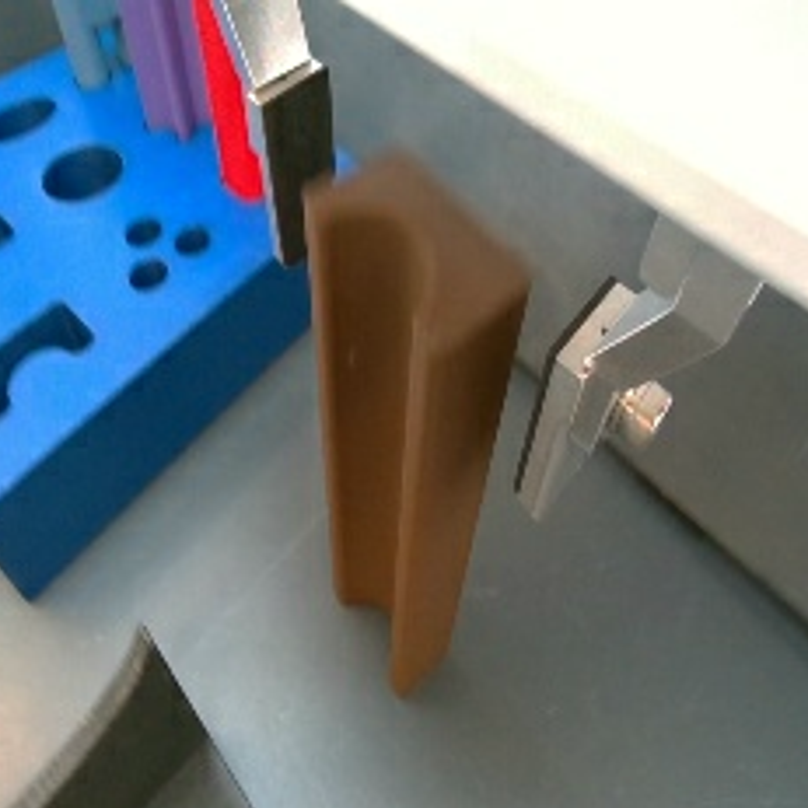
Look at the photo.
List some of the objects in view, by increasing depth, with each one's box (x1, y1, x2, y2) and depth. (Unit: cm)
brown grooved block: [304, 154, 528, 696], 11.0 cm
red peg: [192, 0, 262, 199], 28.1 cm
purple peg: [119, 0, 210, 140], 28.5 cm

